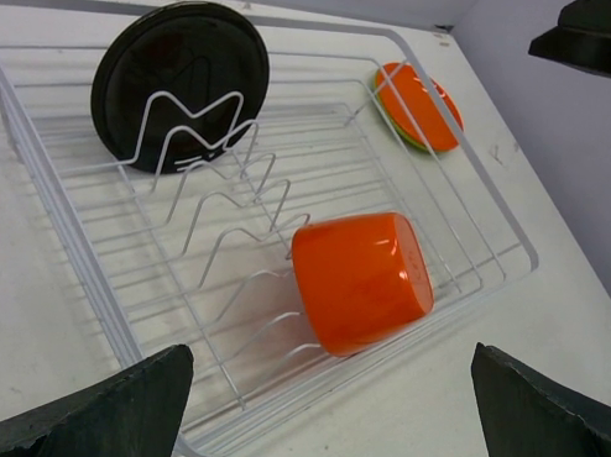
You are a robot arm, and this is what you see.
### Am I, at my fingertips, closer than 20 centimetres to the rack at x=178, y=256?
no

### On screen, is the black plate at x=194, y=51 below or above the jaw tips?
above

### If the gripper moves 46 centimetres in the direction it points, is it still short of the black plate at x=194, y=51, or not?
no

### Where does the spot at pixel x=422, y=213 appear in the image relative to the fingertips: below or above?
above

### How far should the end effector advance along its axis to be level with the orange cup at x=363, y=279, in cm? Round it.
16 centimetres

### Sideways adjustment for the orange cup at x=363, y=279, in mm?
right: 16 millimetres

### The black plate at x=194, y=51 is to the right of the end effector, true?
no

